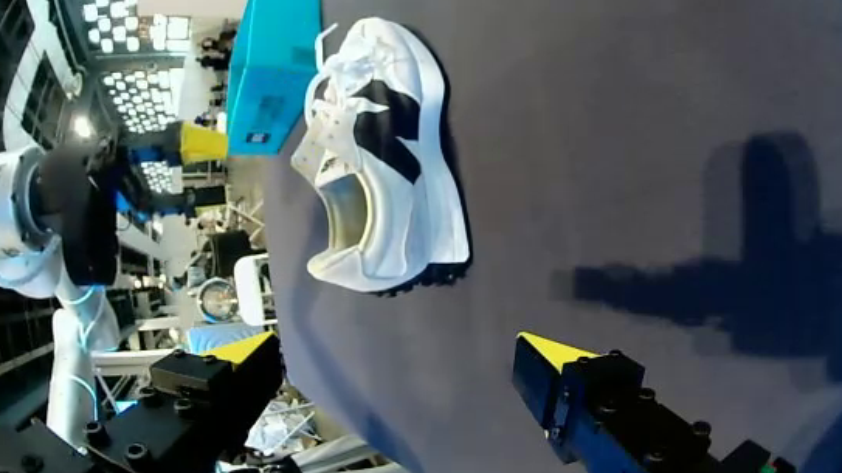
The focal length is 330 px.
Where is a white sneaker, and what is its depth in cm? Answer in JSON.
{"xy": [371, 157], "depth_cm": 24.4}
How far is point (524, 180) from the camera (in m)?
0.223
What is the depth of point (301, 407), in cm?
345.9
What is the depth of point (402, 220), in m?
0.248
